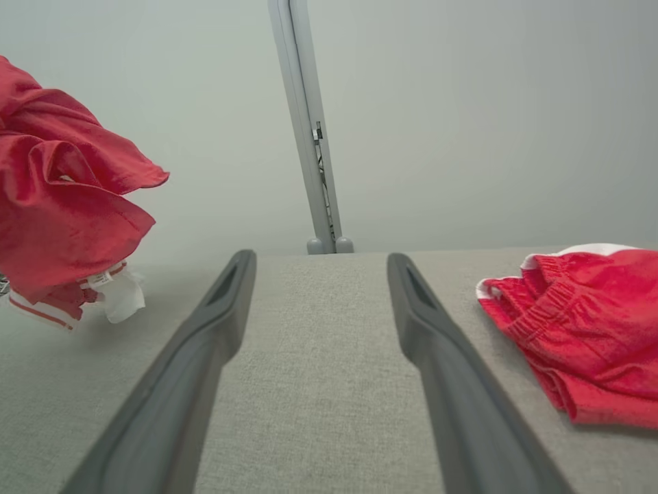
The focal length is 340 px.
Q1. What is the depth value of the spot at (611, 467) (cm)?
A1. 17.8 centimeters

Q2. From the camera, how far is the spot at (531, 361) (cm)?
A2. 23.3 centimeters

Q3. Tell me if the garment @ (39, 184) is farther away than the spot at (577, 104). Write 1 for yes and 0 for no.
A3. 0

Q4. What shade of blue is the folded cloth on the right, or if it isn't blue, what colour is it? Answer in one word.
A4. Red

Q5. How far into the scene is the spot at (262, 454), counting from the camera (cm)?
A5. 21.5 centimeters

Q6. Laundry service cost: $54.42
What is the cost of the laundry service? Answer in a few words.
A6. $54.42

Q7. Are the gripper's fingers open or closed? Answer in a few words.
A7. They are open.

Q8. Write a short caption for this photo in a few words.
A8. Robot gripper between red fabric items

